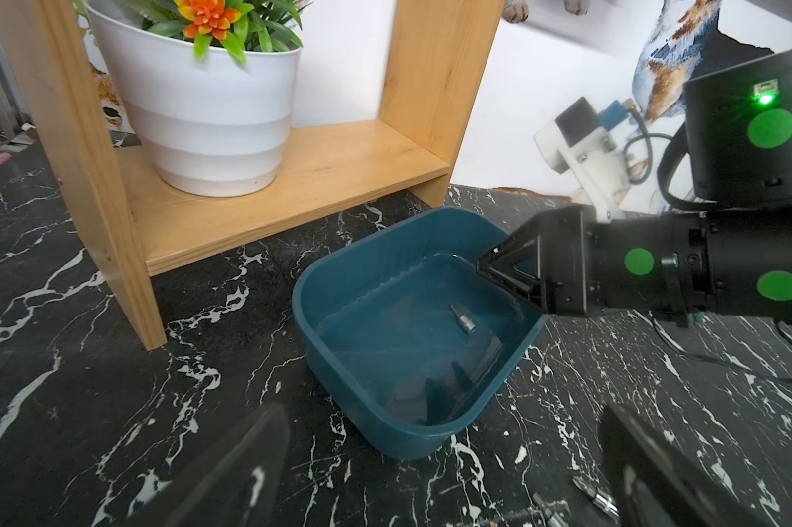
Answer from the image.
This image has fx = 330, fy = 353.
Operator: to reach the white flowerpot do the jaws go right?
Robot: no
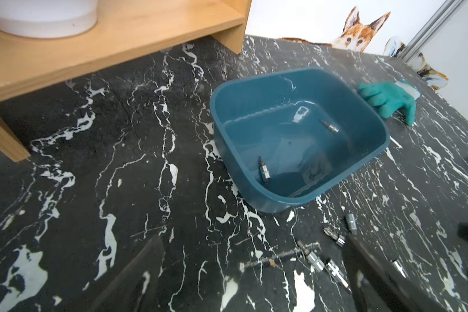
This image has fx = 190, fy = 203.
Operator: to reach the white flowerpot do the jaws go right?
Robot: no
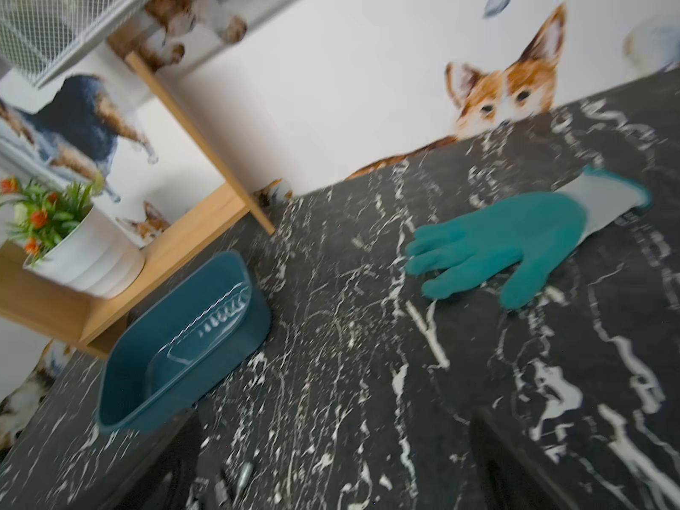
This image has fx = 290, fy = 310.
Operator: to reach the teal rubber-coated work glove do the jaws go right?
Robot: yes
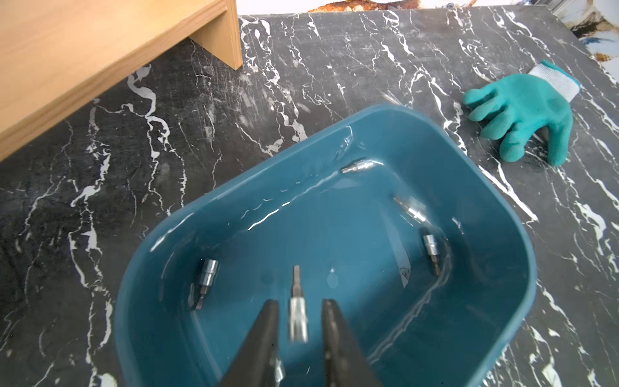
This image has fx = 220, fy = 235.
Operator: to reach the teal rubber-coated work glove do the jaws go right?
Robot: yes
